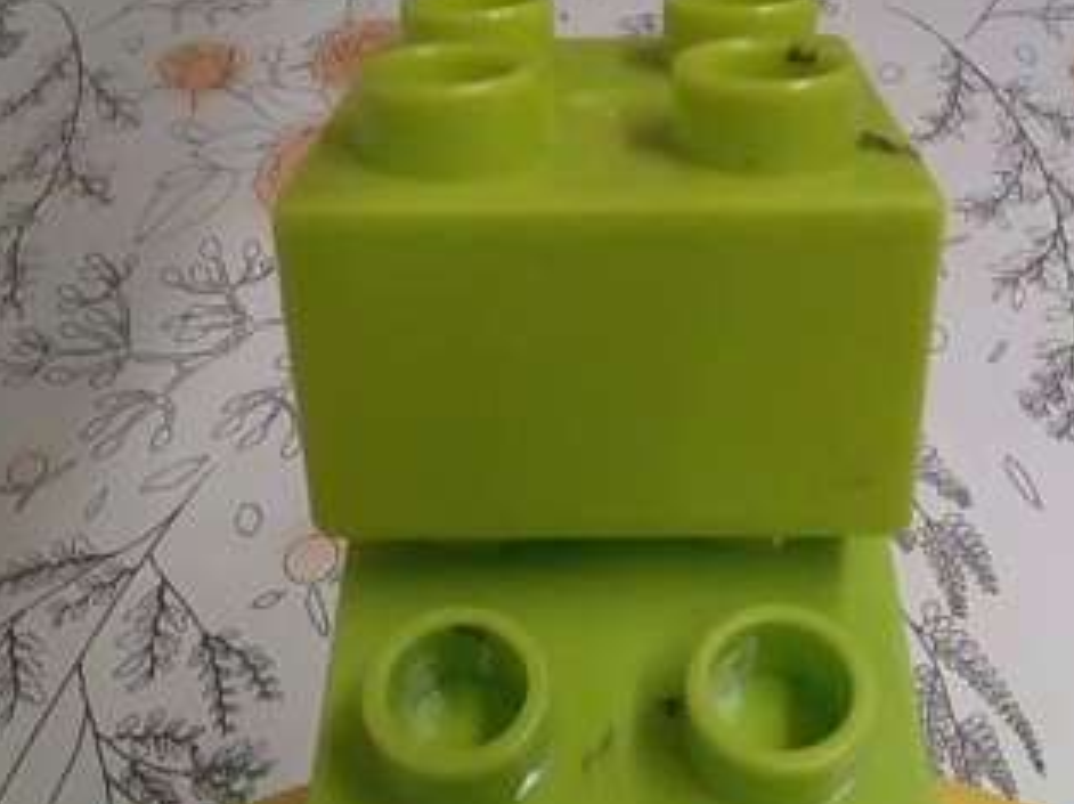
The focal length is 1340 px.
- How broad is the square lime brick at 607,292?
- 3.1 cm
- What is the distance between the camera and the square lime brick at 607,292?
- 6.4 cm
